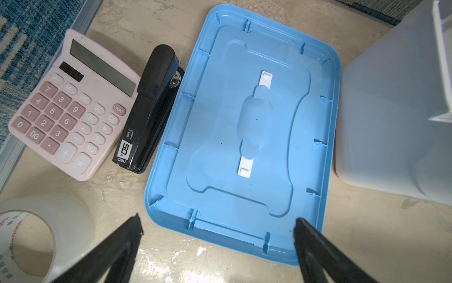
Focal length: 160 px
- Sweeping across the image from its left edge, which of the black stapler or the pink calculator would the gripper draw level with first?
- The pink calculator
- If the picture were reflected across its vertical centre line, is the black stapler then to the left or right of the pink calculator?
- Left
